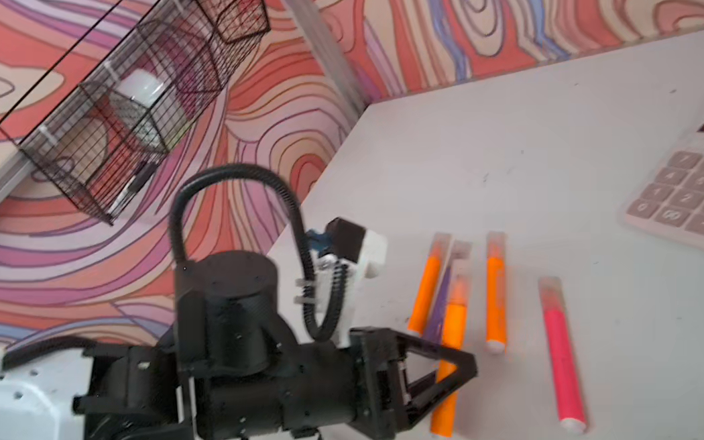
Prompt: Please report the distance between the lens and the spot at (458, 169). No need to be exact.
Response: 26 inches

Prompt: I need to know which is nearer the camera, the spot at (24, 288) or the spot at (334, 227).
Response: the spot at (334, 227)

Prompt: What is the distance between the spot at (92, 155) and the spot at (334, 227), measured point to point? No need to be exact.
Response: 16 inches

Prompt: Find the depth of the spot at (92, 155). No need to be exact.
Response: 22 inches

Prompt: Give me the depth of the spot at (570, 379). No need to be exact.
Response: 16 inches

Prompt: Find the distance between the spot at (511, 365) and the camera. No need to be exact.
Response: 17 inches

Prompt: Let me know the depth of the spot at (200, 356). No need to be exact.
Response: 11 inches

